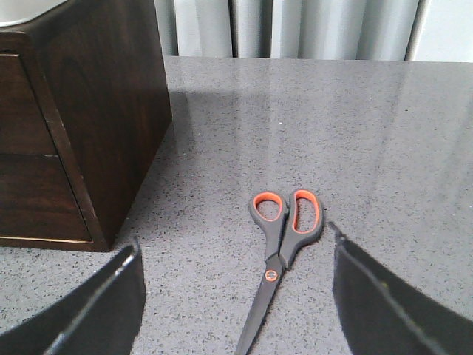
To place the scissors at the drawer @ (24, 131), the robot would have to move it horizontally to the left in the image.
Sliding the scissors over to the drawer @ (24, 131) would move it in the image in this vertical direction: up.
